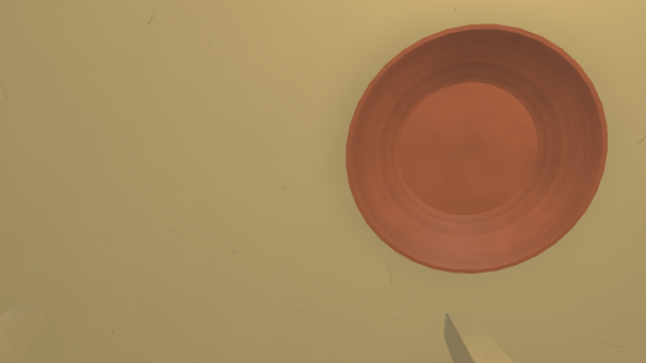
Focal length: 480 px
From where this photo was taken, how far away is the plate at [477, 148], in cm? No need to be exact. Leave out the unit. 34
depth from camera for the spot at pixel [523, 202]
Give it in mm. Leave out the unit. 348
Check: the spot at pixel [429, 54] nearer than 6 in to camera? no
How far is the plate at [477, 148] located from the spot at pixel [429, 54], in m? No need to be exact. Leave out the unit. 0.08
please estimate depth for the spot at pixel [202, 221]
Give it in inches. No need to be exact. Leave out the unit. 15
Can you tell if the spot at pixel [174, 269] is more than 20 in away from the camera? no
